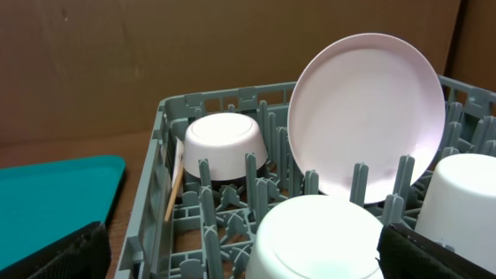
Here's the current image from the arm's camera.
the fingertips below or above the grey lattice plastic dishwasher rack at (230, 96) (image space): below
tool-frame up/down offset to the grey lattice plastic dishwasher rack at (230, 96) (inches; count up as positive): -3.1
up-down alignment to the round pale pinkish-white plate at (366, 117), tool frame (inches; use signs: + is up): -1.9
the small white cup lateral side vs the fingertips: right
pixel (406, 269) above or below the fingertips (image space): below
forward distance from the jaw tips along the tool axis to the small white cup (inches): 3.5
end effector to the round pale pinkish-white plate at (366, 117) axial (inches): 9.1
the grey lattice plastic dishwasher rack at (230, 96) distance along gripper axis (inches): 16.1
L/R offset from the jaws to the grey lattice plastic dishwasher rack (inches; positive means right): -1.1
